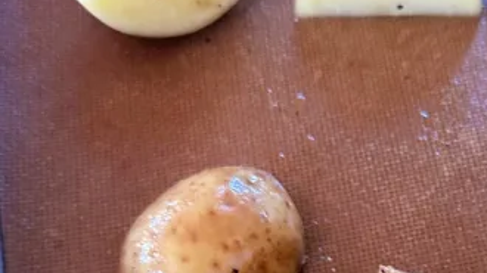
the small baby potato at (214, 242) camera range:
15 inches
